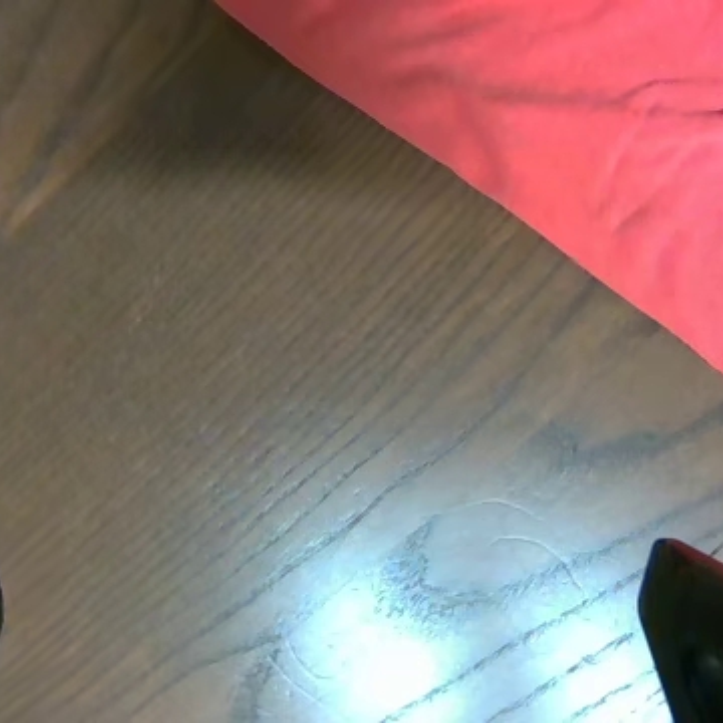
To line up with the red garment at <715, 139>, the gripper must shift right.
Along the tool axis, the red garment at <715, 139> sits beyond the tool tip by 15 cm.
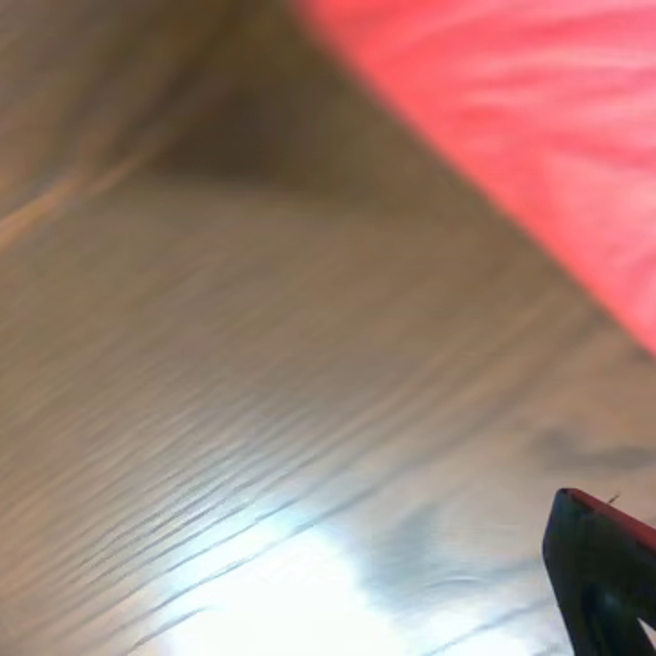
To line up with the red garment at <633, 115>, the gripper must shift right.
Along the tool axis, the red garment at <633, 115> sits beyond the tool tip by 17 cm.
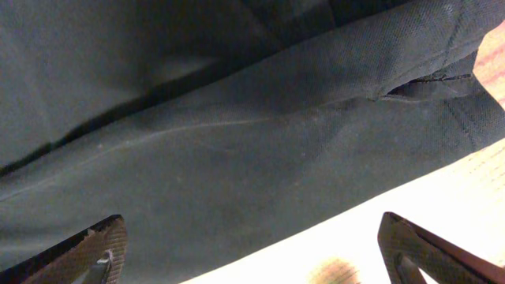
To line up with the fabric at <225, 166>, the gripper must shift left.
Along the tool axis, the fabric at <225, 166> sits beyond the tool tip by 7 cm.
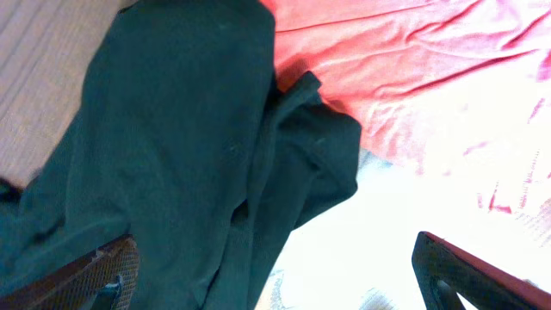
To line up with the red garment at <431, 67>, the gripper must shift right.
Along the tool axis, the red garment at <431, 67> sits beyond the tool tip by 20 cm.
